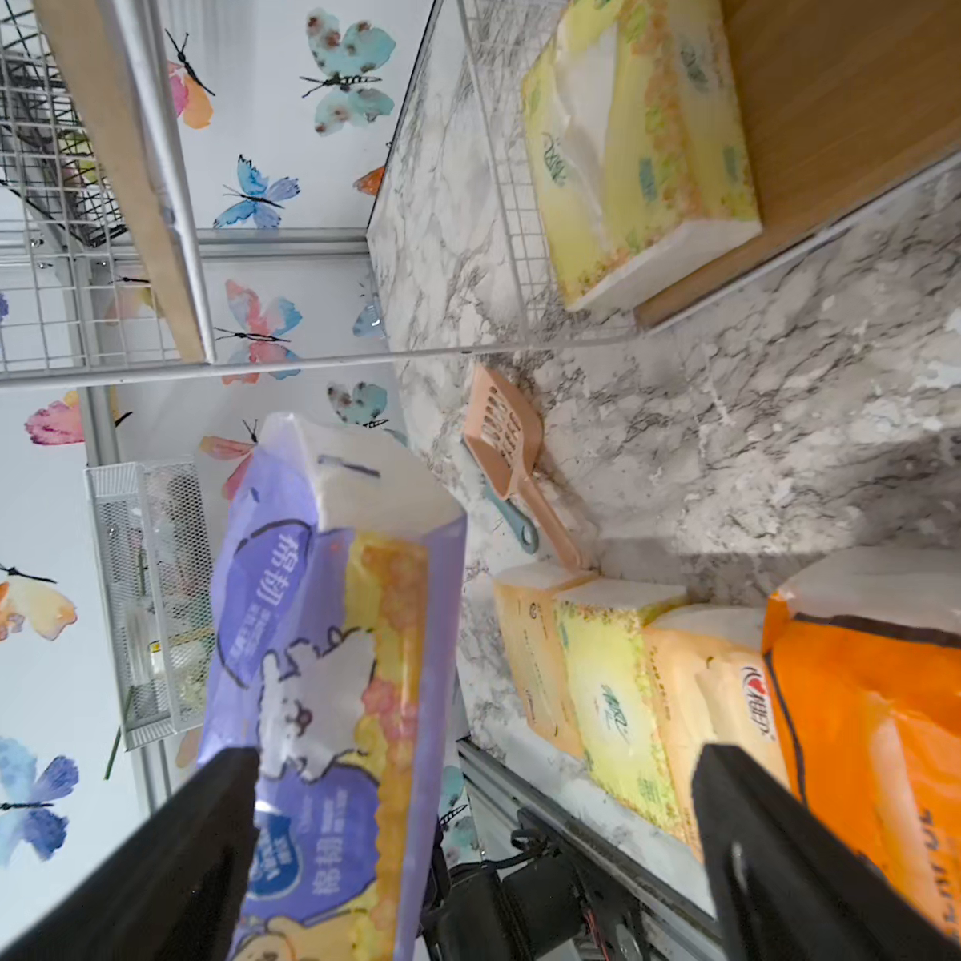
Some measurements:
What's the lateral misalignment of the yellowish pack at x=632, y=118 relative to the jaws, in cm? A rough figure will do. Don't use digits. right by seven centimetres
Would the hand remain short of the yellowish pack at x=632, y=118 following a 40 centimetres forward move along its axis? no
